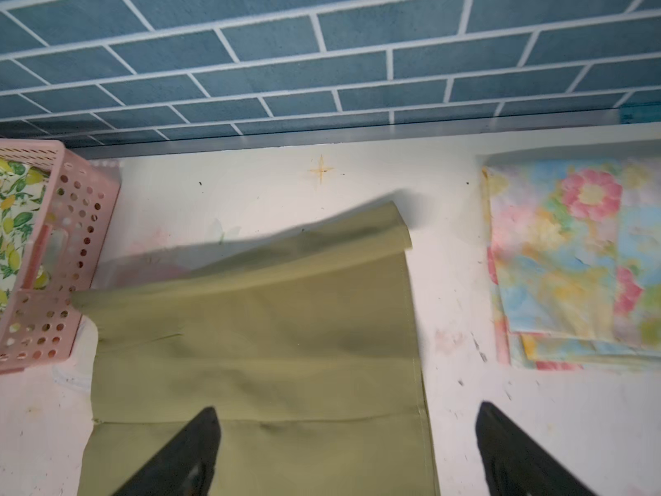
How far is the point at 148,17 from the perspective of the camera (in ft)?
0.875

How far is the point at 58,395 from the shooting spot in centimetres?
36.6

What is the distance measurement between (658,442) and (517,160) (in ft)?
0.890

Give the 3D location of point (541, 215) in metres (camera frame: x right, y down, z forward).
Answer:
(0.204, -0.029, 0.261)

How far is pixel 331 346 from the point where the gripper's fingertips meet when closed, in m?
0.214

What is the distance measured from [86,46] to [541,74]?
0.462m

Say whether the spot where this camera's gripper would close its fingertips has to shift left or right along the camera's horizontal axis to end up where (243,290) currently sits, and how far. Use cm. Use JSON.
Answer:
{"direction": "left", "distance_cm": 10.6}

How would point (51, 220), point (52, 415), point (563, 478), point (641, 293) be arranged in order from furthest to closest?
1. point (52, 415)
2. point (51, 220)
3. point (641, 293)
4. point (563, 478)

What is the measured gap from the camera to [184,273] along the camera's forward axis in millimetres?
365

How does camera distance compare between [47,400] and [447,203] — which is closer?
[447,203]

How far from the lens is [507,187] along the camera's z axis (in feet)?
0.889

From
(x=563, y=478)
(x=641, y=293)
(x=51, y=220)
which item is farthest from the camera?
(x=51, y=220)

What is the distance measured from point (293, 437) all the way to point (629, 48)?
47.0 centimetres

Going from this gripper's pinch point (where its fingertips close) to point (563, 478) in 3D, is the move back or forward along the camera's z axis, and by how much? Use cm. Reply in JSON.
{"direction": "back", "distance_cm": 2.8}

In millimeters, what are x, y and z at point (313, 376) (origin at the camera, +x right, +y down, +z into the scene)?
(-18, 130, 297)

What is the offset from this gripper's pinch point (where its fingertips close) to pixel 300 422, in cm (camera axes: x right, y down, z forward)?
(-3.5, 11.8, 19.8)

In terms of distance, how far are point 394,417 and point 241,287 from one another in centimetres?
21.4

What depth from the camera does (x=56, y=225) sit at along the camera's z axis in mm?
346

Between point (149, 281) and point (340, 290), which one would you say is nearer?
point (340, 290)

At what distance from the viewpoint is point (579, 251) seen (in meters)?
0.250

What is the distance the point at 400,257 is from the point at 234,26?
261 millimetres

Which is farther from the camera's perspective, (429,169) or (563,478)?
(429,169)

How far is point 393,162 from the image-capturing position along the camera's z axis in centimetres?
33.5

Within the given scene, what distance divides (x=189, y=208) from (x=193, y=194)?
0.020 metres

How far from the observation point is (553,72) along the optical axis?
0.275 metres

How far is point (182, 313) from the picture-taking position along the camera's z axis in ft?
1.151

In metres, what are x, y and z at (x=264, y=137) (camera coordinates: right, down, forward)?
(-0.092, -0.144, 0.402)
